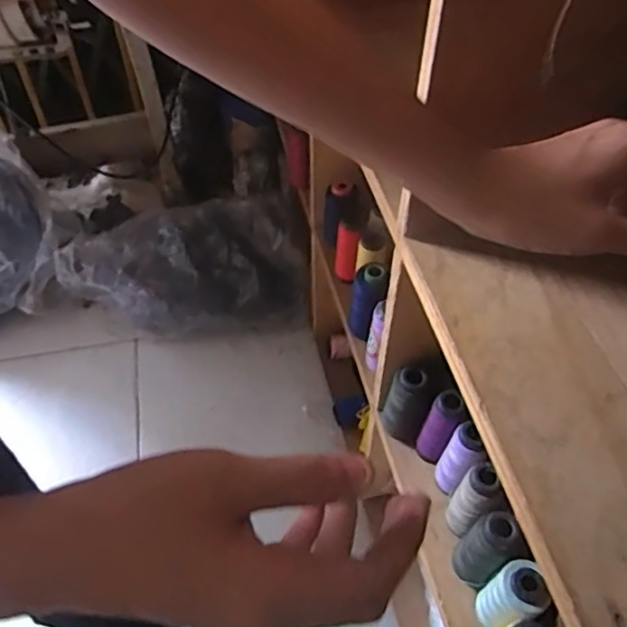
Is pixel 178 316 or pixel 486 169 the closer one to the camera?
pixel 486 169

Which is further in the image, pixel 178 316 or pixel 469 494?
pixel 178 316

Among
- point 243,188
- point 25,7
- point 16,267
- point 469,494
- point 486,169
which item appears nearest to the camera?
point 486,169

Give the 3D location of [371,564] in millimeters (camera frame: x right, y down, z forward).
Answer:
(21, 90, 212)

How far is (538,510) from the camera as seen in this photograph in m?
0.364

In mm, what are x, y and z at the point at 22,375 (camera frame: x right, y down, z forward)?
(-579, 123, 1176)

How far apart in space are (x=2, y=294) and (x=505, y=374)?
3.491ft

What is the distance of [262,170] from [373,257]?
1.984 ft

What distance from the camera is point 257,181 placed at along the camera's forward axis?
130.7 cm

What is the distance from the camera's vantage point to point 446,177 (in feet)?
1.013

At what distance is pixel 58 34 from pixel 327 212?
668 mm

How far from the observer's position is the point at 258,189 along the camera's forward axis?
1315 mm

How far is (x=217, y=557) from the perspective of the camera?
19.6 centimetres

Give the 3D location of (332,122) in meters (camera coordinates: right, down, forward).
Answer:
(0.010, -0.100, 0.311)

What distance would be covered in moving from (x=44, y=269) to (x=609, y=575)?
1098 millimetres

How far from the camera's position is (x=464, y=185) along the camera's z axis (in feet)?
1.009

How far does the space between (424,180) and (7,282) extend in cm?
107.0

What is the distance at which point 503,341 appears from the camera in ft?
1.428

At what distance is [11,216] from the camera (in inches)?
46.78

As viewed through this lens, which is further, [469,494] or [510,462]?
[469,494]

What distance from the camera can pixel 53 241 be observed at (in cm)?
115.7

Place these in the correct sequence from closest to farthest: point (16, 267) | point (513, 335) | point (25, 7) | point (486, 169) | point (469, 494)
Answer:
point (486, 169) < point (513, 335) < point (469, 494) < point (25, 7) < point (16, 267)

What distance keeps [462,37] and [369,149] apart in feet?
0.497
